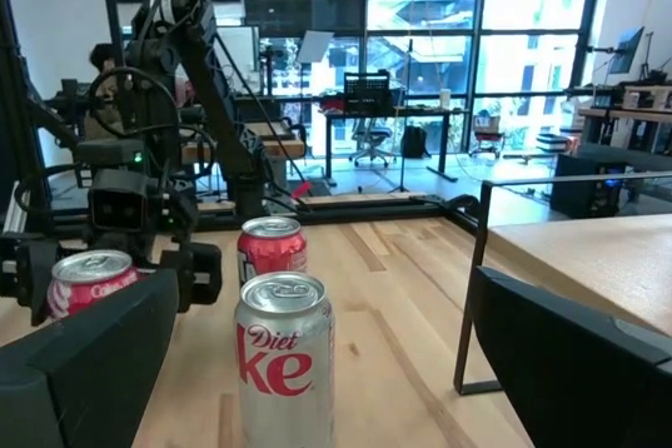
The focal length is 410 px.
In a left-right flipped copy of this picture, which side would the Diet Coke can at x=284, y=310 be on relative to the silver-and-red can at x=91, y=273, right or left?
Answer: Left
Passing an item from the spot of the Diet Coke can at x=284, y=310 to the spot of the silver-and-red can at x=91, y=273, which image direction does it move: right or left?
Answer: Left
